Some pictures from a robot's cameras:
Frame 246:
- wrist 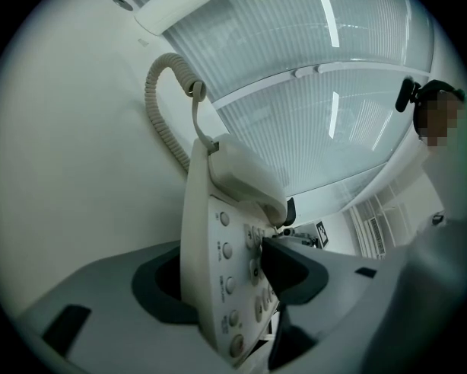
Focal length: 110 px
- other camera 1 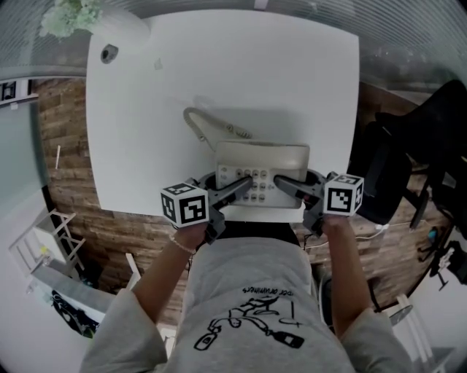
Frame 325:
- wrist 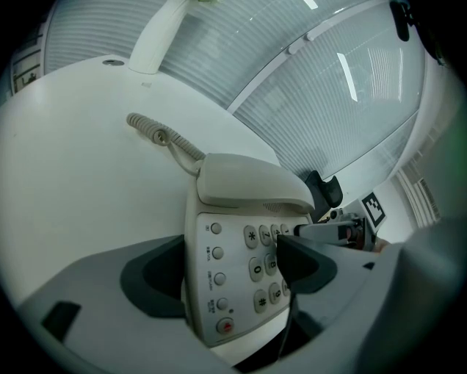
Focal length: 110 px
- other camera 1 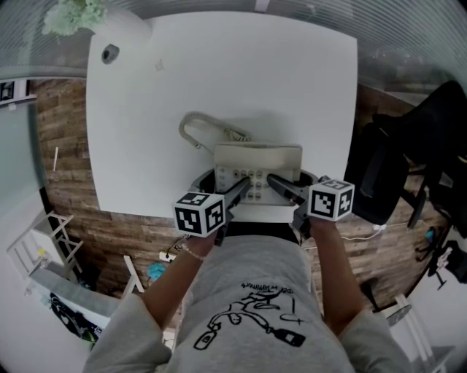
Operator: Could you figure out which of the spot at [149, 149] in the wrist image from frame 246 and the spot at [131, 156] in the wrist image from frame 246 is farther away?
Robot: spot at [149, 149] in the wrist image from frame 246
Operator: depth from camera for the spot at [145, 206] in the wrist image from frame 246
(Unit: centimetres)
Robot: 10.0
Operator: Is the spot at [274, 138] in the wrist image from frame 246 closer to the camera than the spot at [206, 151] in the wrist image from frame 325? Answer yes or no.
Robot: no
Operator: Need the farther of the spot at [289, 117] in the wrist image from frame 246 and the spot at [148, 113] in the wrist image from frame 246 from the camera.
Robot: spot at [289, 117] in the wrist image from frame 246
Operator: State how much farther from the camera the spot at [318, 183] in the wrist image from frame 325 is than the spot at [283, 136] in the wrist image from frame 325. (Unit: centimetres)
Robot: 25.6
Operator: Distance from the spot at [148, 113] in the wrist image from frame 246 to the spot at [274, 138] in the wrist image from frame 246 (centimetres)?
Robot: 55.1
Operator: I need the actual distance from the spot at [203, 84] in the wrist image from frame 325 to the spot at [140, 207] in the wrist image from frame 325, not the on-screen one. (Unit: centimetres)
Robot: 44.0
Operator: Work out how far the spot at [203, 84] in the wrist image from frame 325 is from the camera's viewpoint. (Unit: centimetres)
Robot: 30.4
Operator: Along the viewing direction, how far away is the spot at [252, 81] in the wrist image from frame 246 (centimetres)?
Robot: 31.6
